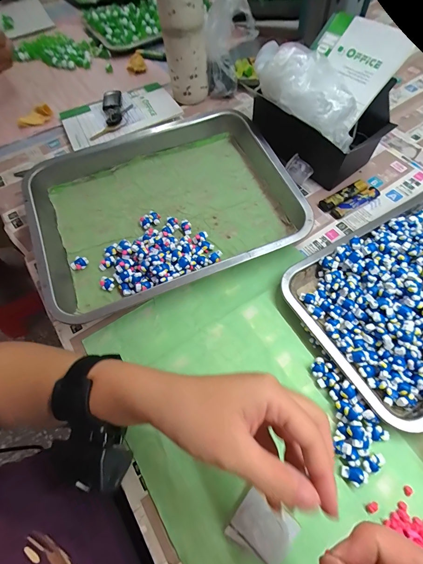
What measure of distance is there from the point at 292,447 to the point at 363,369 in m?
0.144

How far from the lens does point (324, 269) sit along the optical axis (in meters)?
0.362

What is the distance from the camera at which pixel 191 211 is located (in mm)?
434

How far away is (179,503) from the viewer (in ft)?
0.884

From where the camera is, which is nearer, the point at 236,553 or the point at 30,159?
the point at 236,553

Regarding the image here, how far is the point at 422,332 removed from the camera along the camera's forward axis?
31.2 centimetres

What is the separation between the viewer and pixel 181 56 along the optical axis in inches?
17.61

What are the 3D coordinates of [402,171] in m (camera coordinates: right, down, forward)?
(0.307, -0.178, 0.458)

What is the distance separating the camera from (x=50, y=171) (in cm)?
43.2

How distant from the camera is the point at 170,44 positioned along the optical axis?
43.3cm

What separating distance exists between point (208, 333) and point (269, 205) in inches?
8.55

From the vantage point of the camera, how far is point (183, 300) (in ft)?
1.210

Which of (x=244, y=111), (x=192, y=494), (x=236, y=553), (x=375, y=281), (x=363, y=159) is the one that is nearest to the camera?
(x=236, y=553)

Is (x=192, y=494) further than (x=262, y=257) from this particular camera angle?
No

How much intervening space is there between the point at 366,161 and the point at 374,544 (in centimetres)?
48.2

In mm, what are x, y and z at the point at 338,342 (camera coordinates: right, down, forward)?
(141, 68, 317)

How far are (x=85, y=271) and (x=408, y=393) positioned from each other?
41.2cm

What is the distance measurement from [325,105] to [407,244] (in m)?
0.200

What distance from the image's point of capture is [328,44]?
43.3 cm

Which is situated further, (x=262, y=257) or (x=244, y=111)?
(x=244, y=111)

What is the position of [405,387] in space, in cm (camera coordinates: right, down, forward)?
(20.1, 10.9, 29.4)

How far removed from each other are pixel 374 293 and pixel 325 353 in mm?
92

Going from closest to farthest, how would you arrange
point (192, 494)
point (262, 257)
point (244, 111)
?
point (192, 494)
point (262, 257)
point (244, 111)
